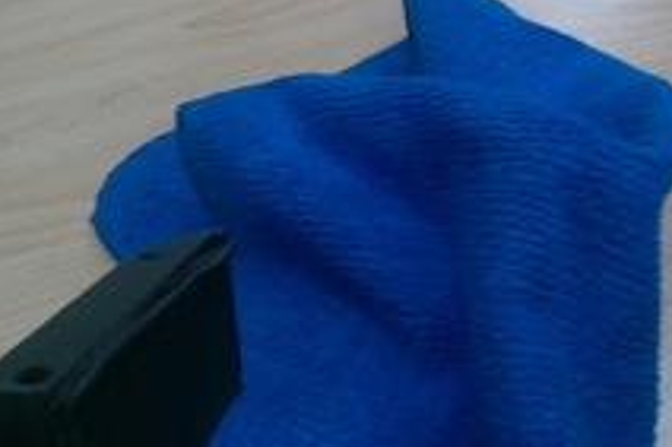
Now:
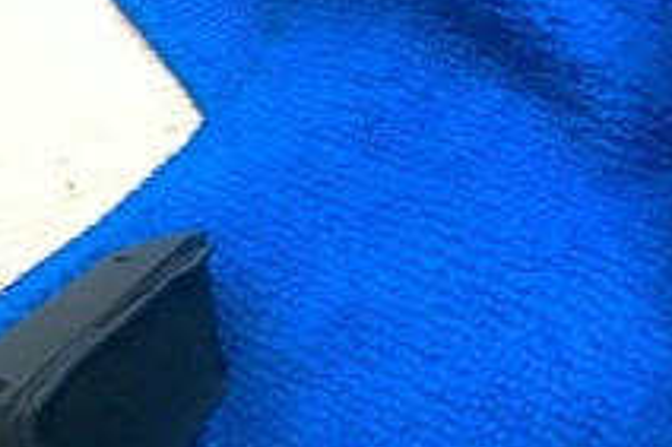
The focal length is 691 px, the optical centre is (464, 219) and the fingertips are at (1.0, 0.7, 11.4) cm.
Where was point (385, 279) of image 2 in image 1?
out of view
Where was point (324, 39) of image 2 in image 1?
[252, 282]
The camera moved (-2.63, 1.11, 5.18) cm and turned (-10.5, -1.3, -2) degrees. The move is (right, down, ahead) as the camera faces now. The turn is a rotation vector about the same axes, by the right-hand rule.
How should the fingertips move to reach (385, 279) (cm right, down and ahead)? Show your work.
Same point in image 1: out of view, so can't triangulate
Depth by eye ≈ 9.2 cm
Right of the camera = (x − centre x) × depth ÷ focal length = (385 − 464) × 9.2 ÷ 691 = -1.1 cm
Down from the camera = (y − centre y) × depth ÷ focal length = (279 − 219) × 9.2 ÷ 691 = 0.8 cm
From the fingertips = (right, down, depth) − fingertips = (-1.1, 0.8, 9.2) − (1.0, 0.7, 11.4) = (-2.1, 0.1, -2.2) cm
Would closing now pinch that exact spot? maybe
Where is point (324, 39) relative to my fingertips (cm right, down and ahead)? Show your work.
Same point in image 1: (252, 282)
Lens distortion: small
Without the rotation = (252, 282) rotated by (10.5, 1.3, 2) degrees = (269, 148)
Disparity in y = 148 − 39 = 109 px
Pixels from centre = 148 − 219 = -71 px
Depth = (focal length × move down − pixels from centre × move ahead) ÷ disparity = (691 × 1.11 − (-71) × 5.18) ÷ 109 = (767.01 − (-367.78)) ÷ 109 = 1134.79 ÷ 109 = 10.4 cm
Right of the camera = (x − centre x) × depth ÷ focal length = (324 − 464) × 10.4 ÷ 691 = -2.1 cm
Down from the camera = (y − centre y) × depth ÷ focal length = (39 − 219) × 10.4 ÷ 691 = -2.7 cm
From the fingertips = (right, down, depth) − fingertips = (-2.1, -2.7, 10.4) − (1.0, 0.7, 11.4) = (-3.1, -3.4, -1.0) cm
Would closing now pinch that exact spot? no
